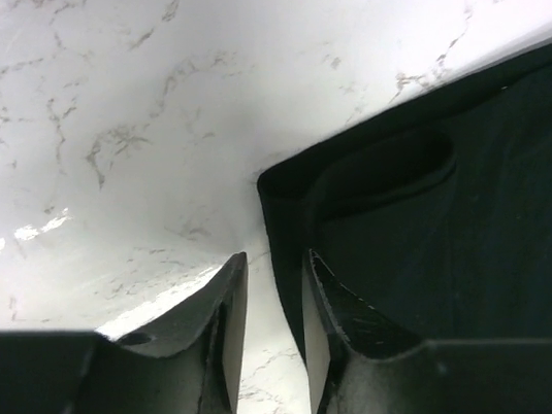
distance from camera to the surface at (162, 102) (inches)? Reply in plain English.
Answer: The distance from the camera to the surface at (162, 102) is 5 in.
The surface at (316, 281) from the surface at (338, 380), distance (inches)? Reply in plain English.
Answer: In the real scene, the surface at (316, 281) and the surface at (338, 380) are separated by 2 in, point to point.
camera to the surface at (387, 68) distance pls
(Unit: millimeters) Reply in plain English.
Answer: Seen from the camera, the surface at (387, 68) lies at a depth of 145 mm.
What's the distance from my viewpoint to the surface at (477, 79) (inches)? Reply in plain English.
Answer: The estimated depth of the surface at (477, 79) from the camera is 6 in.
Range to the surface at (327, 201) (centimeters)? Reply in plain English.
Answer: Seen from the camera, the surface at (327, 201) lies at a depth of 16 cm.
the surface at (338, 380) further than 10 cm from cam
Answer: no
